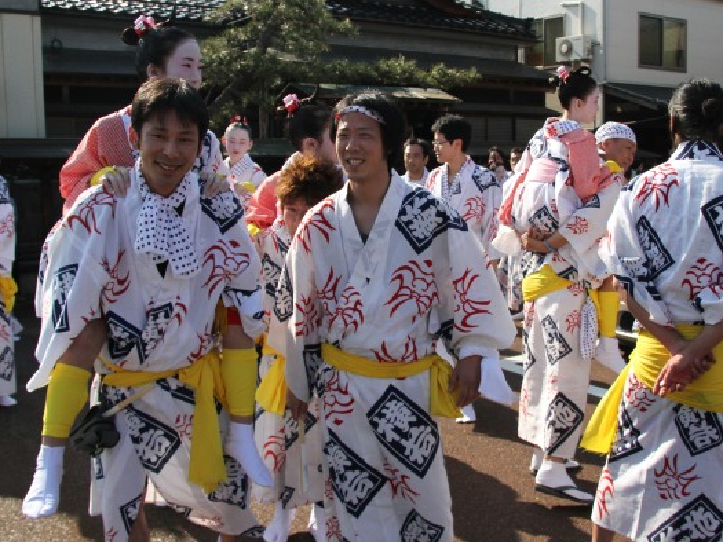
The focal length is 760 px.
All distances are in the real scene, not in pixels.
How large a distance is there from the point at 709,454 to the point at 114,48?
11.5 metres

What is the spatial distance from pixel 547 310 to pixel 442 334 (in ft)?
4.77

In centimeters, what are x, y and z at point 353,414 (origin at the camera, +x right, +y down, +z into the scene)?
(-3, 50, 269)

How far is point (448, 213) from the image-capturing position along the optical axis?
2705mm

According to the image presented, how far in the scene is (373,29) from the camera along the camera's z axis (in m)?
14.9

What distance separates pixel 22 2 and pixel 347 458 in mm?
9616

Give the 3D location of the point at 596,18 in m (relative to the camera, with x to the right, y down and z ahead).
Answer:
(5.90, -6.34, 18.64)

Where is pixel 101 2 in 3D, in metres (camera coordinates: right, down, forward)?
(-4.22, -4.38, 12.57)

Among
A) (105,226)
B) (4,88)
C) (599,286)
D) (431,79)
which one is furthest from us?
(431,79)

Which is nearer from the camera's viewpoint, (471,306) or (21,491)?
(471,306)

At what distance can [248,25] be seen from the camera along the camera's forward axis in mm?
10930

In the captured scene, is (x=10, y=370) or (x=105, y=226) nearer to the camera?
(x=105, y=226)

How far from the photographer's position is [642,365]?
111 inches

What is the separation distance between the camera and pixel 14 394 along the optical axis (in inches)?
245

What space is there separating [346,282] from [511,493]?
2.02 m

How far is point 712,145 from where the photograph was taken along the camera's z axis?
2.74 m

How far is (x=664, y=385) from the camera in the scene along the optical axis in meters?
2.67

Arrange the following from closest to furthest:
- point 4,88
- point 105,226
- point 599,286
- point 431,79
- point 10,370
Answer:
point 105,226 → point 599,286 → point 10,370 → point 4,88 → point 431,79

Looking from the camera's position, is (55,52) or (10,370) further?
(55,52)

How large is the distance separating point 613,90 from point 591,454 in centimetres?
1565

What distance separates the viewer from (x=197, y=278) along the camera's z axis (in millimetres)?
2650

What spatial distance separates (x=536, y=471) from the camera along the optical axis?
4292mm

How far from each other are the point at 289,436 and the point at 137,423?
0.67 meters
